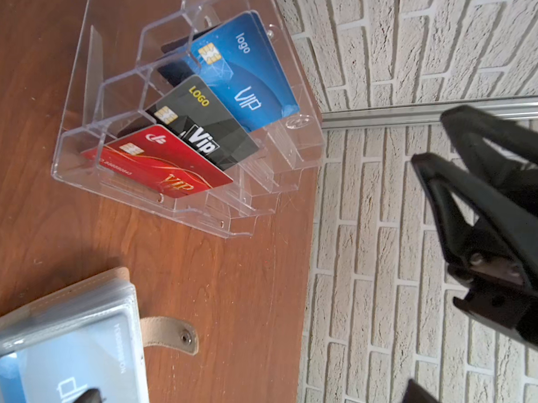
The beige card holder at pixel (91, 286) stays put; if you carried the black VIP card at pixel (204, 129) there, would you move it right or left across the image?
Left.

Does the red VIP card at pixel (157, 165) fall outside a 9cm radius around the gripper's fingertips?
Yes.

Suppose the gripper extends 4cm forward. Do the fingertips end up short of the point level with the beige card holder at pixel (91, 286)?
Yes.

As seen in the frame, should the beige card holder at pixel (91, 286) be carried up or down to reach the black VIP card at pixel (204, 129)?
Up.

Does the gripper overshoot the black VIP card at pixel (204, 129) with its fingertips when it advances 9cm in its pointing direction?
No.

